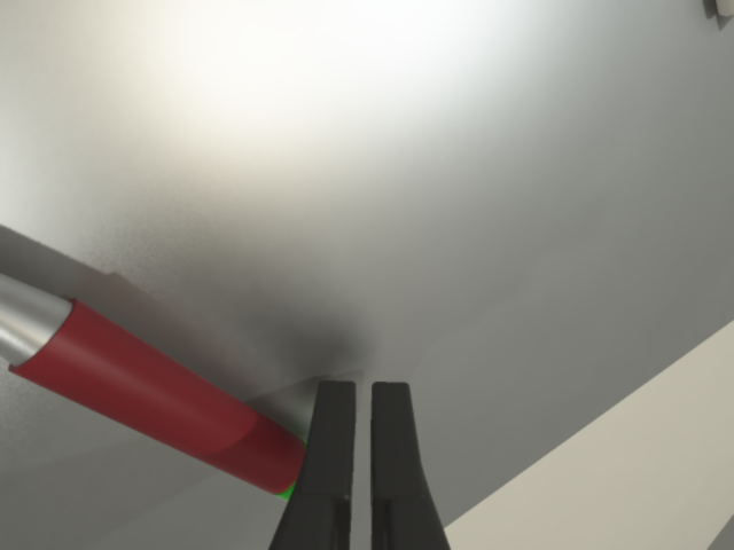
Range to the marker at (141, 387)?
About 8.0 cm
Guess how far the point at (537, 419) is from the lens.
About 17.6 cm
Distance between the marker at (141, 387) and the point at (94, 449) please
About 3.3 cm
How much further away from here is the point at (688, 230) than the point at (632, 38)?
About 5.1 cm
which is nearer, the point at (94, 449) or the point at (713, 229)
The point at (94, 449)
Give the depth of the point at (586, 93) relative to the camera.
About 11.4 cm
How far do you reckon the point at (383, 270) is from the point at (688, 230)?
About 13.5 cm
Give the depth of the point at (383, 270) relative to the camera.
About 11.1 cm
